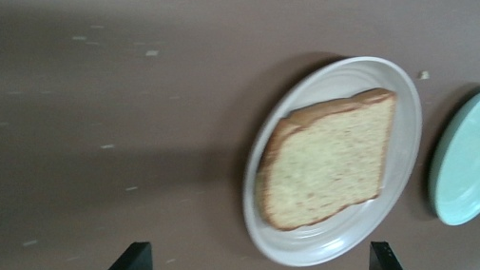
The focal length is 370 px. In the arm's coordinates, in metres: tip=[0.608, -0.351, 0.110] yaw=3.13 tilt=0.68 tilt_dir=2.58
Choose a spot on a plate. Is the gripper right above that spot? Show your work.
Plate: at (304, 246)
Where the gripper would land: (172, 144)
Offset right in the image ≈ 0.105 m
Offset up in the image ≈ -0.143 m
Image right, in the arm's axes = (cos(yaw), sin(yaw)) = (cos(3.13), sin(3.13)) = (-1.000, 0.012)
Image up, in the arm's axes = (-sin(yaw), cos(yaw)) = (-0.012, -1.000)
Move = offset right × image right + offset up × image up = 0.105 × (-1.000, 0.012) + (-0.143) × (-0.012, -1.000) = (-0.103, 0.144) m
Target = tip + move = (0.608, -0.351) + (-0.103, 0.144) = (0.505, -0.207) m
Length of the move = √((-0.103)² + 0.144²) = 0.177 m
Lined up (within 0.02 m)? 0.177 ≥ 0.02, so no
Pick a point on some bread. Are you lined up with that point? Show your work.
Bread: at (323, 161)
Where the gripper would land: (172, 144)
Offset right in the image ≈ 0.121 m
Offset up in the image ≈ -0.048 m
Image right, in the arm's axes = (cos(yaw), sin(yaw)) = (cos(3.13), sin(3.13)) = (-1.000, 0.012)
Image up, in the arm's axes = (-sin(yaw), cos(yaw)) = (-0.012, -1.000)
Move = offset right × image right + offset up × image up = 0.121 × (-1.000, 0.012) + (-0.048) × (-0.012, -1.000) = (-0.120, 0.049) m
Target = tip + move = (0.608, -0.351) + (-0.120, 0.049) = (0.488, -0.302) m
Length of the move = √((-0.120)² + 0.049²) = 0.130 m
Lined up (within 0.02 m)? 0.130 ≥ 0.02, so no
